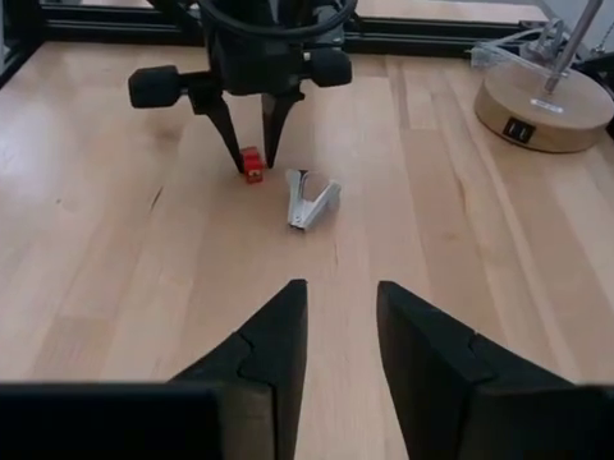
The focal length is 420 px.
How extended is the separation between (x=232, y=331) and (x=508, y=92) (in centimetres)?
38.5

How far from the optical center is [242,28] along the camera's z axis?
0.278 meters

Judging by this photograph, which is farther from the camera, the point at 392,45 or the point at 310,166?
the point at 392,45

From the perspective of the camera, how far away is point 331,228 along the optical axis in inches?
14.32

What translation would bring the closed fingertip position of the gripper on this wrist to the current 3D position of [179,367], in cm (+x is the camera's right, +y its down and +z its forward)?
(-9.6, 7.4, 17.0)

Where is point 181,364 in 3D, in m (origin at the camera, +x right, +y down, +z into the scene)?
(-0.085, 0.091, 0.281)

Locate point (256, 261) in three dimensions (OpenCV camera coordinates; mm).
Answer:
(-41, 25, 339)

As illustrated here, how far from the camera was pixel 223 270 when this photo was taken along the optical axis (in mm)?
331

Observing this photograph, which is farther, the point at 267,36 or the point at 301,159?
the point at 301,159

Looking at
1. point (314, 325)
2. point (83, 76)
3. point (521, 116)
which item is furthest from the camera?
point (83, 76)

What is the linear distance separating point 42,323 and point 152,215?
0.120 metres

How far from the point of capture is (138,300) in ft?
1.023

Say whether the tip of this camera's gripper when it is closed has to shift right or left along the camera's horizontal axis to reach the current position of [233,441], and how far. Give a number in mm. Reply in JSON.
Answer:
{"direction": "left", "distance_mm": 17}

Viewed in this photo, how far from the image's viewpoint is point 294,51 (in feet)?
0.969

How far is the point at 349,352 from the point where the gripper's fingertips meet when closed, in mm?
194

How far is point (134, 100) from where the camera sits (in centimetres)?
32.5

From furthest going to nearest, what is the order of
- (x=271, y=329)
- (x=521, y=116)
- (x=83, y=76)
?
(x=83, y=76) → (x=521, y=116) → (x=271, y=329)

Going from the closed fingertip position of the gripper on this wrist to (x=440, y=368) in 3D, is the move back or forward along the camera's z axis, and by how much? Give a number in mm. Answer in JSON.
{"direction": "back", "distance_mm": 41}

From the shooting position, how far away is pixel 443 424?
68 mm

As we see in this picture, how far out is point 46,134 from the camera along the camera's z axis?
17.09 inches

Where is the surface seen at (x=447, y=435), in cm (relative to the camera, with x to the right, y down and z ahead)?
(2.3, 3.3, 6.7)

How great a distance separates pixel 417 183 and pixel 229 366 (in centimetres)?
36.7

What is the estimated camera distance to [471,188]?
40.1 centimetres

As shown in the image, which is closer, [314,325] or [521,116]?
[314,325]

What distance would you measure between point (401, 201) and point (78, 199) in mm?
295

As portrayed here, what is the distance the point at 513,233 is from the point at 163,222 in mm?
307

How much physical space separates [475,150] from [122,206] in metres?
0.357
